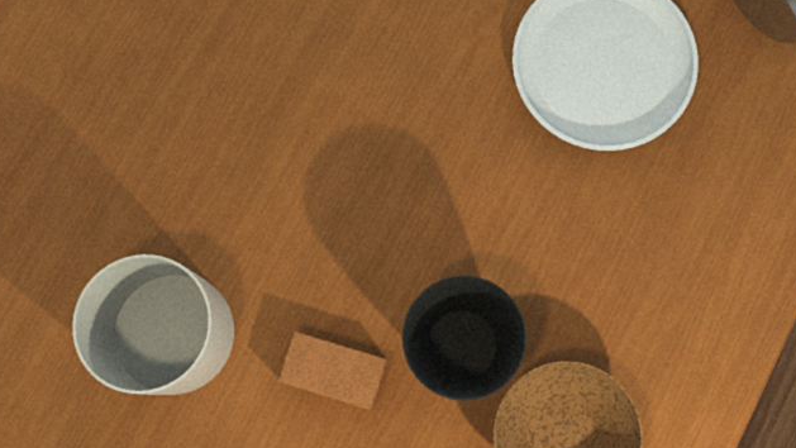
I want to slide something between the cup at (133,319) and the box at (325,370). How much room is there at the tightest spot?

approximately 1.8 inches

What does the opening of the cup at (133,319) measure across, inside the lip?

approximately 3.6 inches

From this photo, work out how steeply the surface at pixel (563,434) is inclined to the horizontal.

approximately 0°

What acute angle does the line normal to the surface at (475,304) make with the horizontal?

approximately 14°

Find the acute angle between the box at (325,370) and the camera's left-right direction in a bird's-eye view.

approximately 17°

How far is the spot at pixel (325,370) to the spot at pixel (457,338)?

approximately 4.2 inches

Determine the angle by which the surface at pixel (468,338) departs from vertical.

approximately 90°

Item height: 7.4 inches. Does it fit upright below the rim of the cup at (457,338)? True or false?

false

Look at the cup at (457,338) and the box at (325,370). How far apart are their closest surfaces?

approximately 0.9 inches

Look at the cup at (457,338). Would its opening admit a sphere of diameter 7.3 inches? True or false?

false

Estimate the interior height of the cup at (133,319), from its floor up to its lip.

approximately 3.8 inches

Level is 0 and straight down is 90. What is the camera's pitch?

approximately 80°

